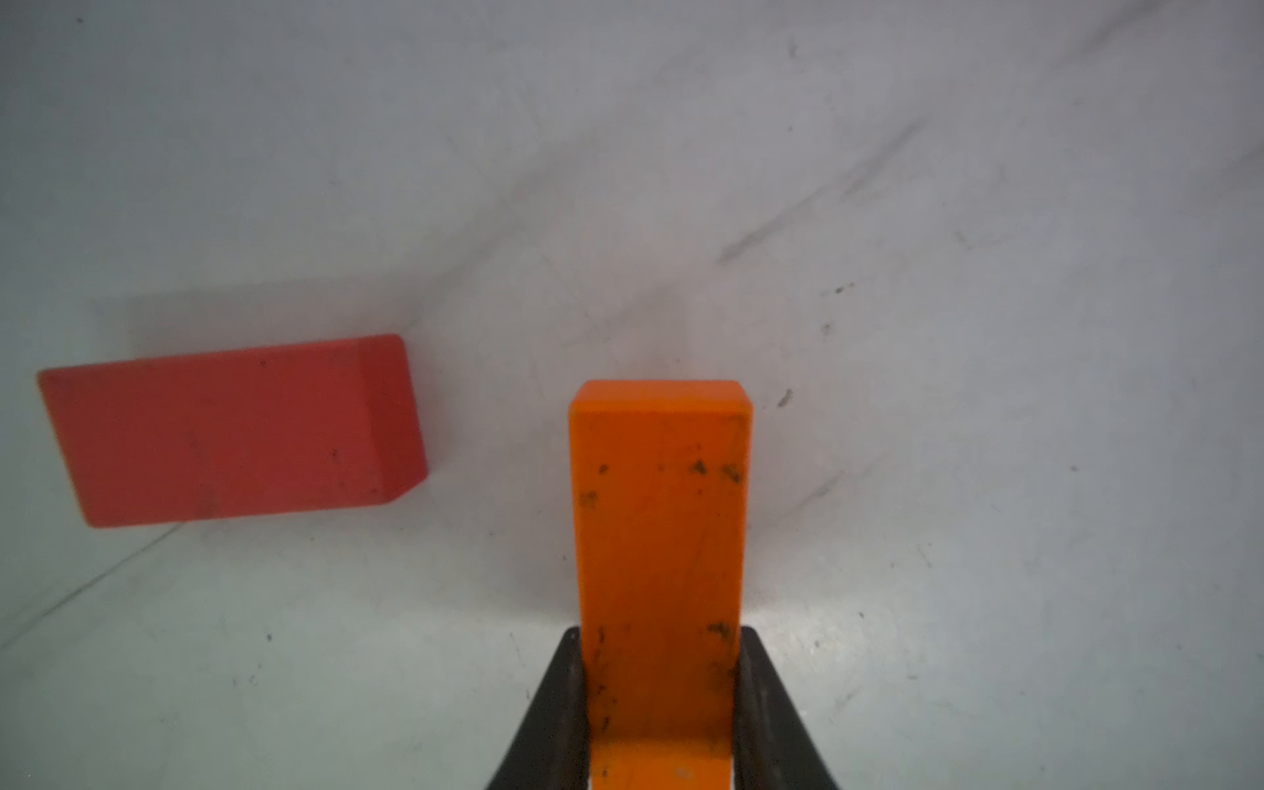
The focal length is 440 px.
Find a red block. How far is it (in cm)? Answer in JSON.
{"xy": [232, 431], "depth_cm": 7.7}
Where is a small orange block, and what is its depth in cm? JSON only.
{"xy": [661, 533], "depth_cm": 7.2}
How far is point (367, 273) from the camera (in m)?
0.09
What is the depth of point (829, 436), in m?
0.09
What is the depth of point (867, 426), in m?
0.09
